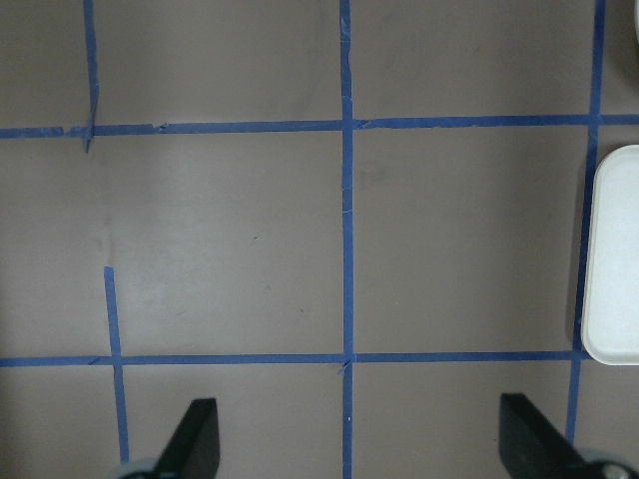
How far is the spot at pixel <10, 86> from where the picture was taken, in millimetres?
451 mm
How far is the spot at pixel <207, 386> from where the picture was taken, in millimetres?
499 mm
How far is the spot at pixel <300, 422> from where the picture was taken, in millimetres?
504 mm
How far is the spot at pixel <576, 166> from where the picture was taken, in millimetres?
457 mm
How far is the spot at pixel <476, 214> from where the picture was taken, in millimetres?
466 mm
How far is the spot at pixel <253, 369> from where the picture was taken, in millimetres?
495 mm
